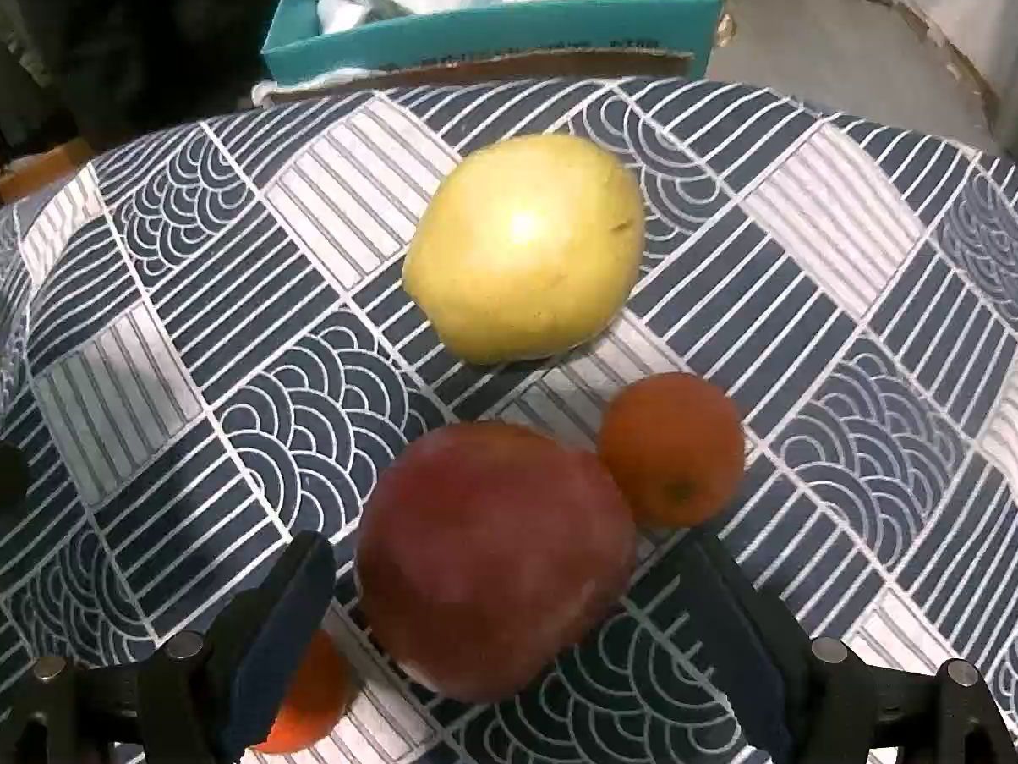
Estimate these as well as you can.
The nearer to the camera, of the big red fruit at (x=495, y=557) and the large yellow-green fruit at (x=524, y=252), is the big red fruit.
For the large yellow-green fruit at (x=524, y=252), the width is 3 inches.
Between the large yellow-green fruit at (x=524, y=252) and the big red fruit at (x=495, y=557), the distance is 3 inches.
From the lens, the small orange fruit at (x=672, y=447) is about 5 inches away.
